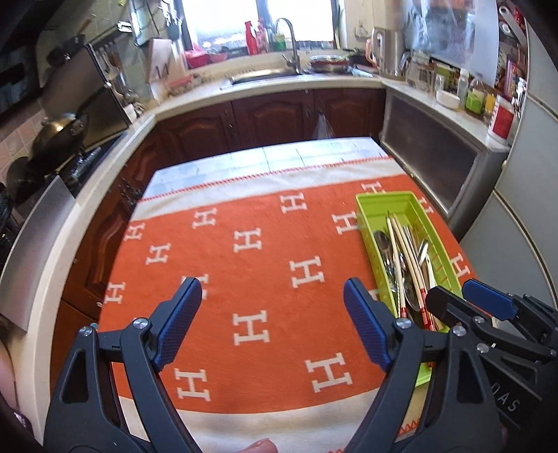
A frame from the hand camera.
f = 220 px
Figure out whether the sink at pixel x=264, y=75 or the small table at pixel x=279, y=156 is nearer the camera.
The nearer one is the small table.
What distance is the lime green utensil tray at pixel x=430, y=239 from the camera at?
It's 27.0cm away.
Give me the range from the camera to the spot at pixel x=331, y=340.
About 22.9cm from the camera.
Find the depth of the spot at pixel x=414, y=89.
I'd estimate 68.5cm.
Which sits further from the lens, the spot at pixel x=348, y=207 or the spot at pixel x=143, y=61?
The spot at pixel x=143, y=61 lies farther out.
